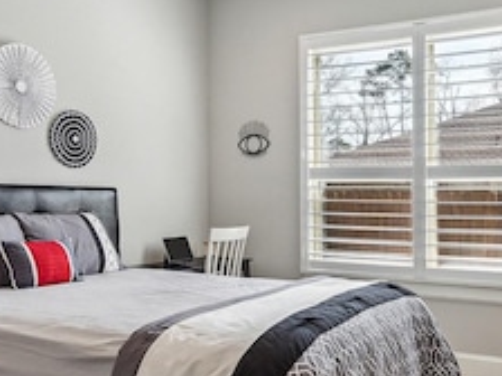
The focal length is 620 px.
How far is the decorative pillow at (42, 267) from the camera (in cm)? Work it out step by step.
Opposite edges: (3, 262), (73, 262)
Actual span: about 33.9 cm
Apparent span = 73 - 3 = 70 px
Depth = focal length * actual span / apparent span = 620 * 33.9 / 70 = 300.3 cm
